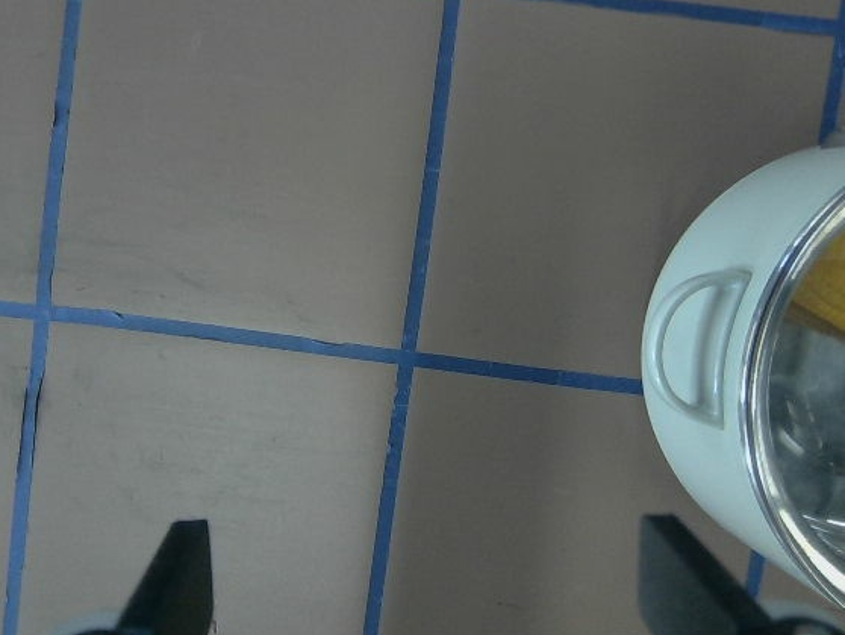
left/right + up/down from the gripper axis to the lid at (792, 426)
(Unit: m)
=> right by 0.237, then down by 0.053
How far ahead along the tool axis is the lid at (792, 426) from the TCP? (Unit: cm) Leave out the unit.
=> 24.2
